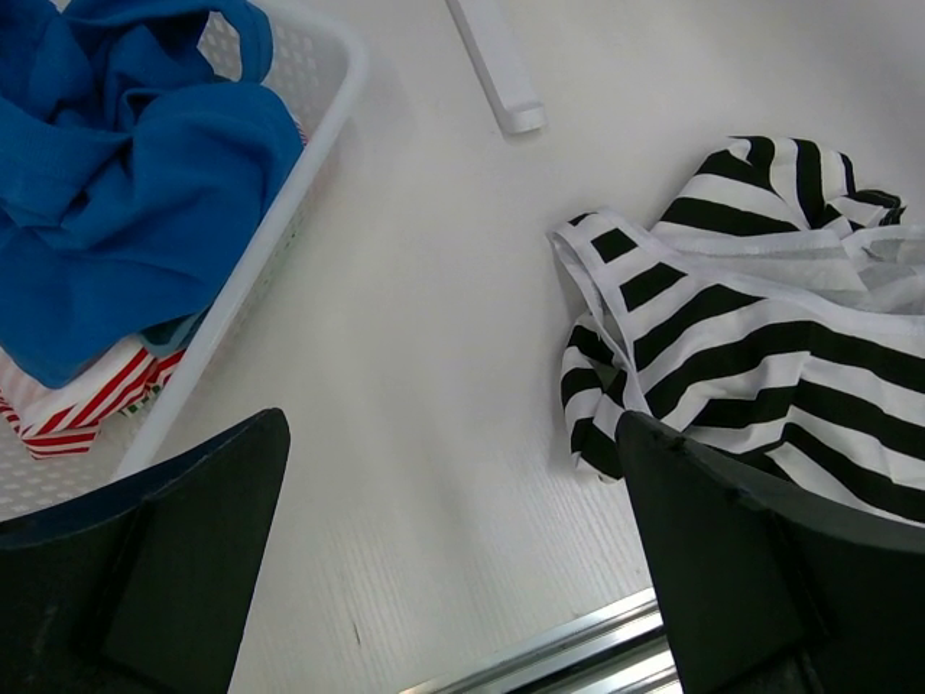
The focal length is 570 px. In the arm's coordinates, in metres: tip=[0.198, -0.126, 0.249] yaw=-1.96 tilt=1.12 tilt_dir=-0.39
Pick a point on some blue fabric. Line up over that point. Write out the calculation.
Blue fabric: at (146, 166)
Spot straight below the gripper: (462, 468)
Gap right in the picture ≈ -0.156 m
Gap up in the picture ≈ 0.137 m
Picture right, in the arm's axes = (cos(yaw), sin(yaw)) = (cos(-1.96), sin(-1.96)) = (-0.379, -0.925)
Picture up, in the arm's axes = (-sin(yaw), cos(yaw)) = (0.925, -0.379)
Move = gap right × picture right + gap up × picture up = -0.156 × (-0.379, -0.925) + 0.137 × (0.925, -0.379) = (0.186, 0.092) m
Target = tip + move = (0.198, -0.126) + (0.186, 0.092) = (0.384, -0.034) m
Length of the move = √(0.186² + 0.092²) = 0.208 m
Already lined up (within 0.02 m)? 0.208 ≥ 0.02, so no
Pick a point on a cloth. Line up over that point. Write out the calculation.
Cloth: at (756, 321)
Spot straight below the gripper: (462, 468)
Gap right in the picture ≈ 0.177 m
Gap up in the picture ≈ 0.085 m
Picture right, in the arm's axes = (cos(yaw), sin(yaw)) = (cos(-1.96), sin(-1.96)) = (-0.379, -0.925)
Picture up, in the arm's axes = (-sin(yaw), cos(yaw)) = (0.925, -0.379)
Move = gap right × picture right + gap up × picture up = 0.177 × (-0.379, -0.925) + 0.085 × (0.925, -0.379) = (0.012, -0.196) m
Target = tip + move = (0.198, -0.126) + (0.012, -0.196) = (0.210, -0.322) m
Length of the move = √(0.012² + (-0.196)²) = 0.196 m
Already lined up (within 0.02 m)? 0.196 ≥ 0.02, so no
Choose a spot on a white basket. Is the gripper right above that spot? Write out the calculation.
White basket: at (320, 57)
Spot straight below the gripper: (462, 468)
Gap right in the picture ≈ -0.095 m
Gap up in the picture ≈ 0.257 m
Picture right, in the arm's axes = (cos(yaw), sin(yaw)) = (cos(-1.96), sin(-1.96)) = (-0.379, -0.925)
Picture up, in the arm's axes = (-sin(yaw), cos(yaw)) = (0.925, -0.379)
Move = gap right × picture right + gap up × picture up = -0.095 × (-0.379, -0.925) + 0.257 × (0.925, -0.379) = (0.274, -0.010) m
Target = tip + move = (0.198, -0.126) + (0.274, -0.010) = (0.472, -0.136) m
Length of the move = √(0.274² + (-0.010)²) = 0.274 m
Lined up (within 0.02 m)? 0.274 ≥ 0.02, so no
